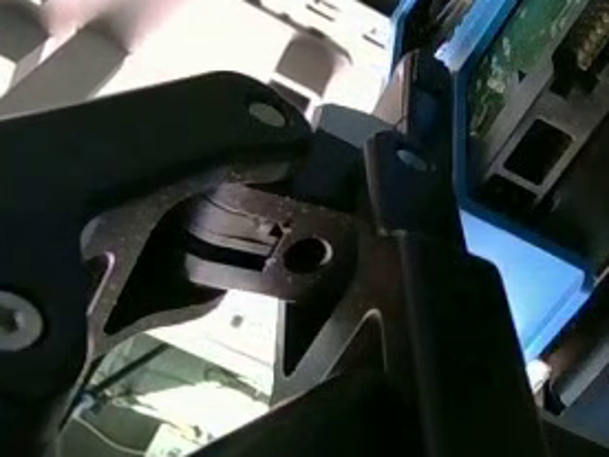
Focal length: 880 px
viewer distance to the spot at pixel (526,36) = 136 mm
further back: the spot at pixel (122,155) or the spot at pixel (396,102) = the spot at pixel (396,102)
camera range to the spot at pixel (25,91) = 449 mm
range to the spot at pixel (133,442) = 1930 mm
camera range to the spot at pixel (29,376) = 70 mm
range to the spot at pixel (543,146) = 126 mm
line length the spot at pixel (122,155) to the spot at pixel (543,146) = 63 mm
